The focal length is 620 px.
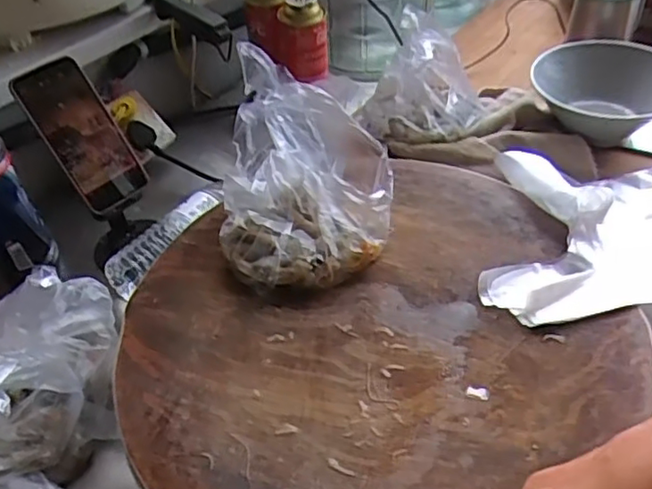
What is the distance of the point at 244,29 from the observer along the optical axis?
0.861 metres

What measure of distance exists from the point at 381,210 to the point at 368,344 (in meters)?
0.131

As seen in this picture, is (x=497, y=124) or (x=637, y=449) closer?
(x=637, y=449)

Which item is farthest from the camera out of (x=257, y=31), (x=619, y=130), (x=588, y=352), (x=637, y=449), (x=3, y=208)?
(x=257, y=31)

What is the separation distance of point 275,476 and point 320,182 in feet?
0.870

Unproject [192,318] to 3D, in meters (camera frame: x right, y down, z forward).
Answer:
(-0.124, 0.068, 0.573)

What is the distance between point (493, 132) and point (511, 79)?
34.8 cm

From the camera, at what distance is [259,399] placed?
513 mm

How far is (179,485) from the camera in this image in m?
0.459

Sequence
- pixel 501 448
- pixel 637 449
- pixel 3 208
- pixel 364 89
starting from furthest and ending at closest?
pixel 364 89, pixel 3 208, pixel 501 448, pixel 637 449

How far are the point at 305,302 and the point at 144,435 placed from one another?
7.15 inches

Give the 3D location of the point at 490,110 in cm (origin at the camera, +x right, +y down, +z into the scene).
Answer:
(22.3, -18.3, 83.9)

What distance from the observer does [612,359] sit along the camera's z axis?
0.520 metres

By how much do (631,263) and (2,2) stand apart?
2.314 ft

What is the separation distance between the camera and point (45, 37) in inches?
29.13

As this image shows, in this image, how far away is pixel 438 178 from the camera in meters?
0.694

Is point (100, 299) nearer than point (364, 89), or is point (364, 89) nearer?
point (100, 299)

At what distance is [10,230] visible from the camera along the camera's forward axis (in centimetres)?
67.1

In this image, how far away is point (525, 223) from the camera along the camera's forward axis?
638 millimetres

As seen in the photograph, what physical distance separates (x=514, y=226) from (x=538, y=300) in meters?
0.107

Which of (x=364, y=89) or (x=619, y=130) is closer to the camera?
(x=619, y=130)

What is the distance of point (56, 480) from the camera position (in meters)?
0.537

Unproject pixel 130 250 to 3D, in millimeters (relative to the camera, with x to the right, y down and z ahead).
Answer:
(-212, 6, 669)
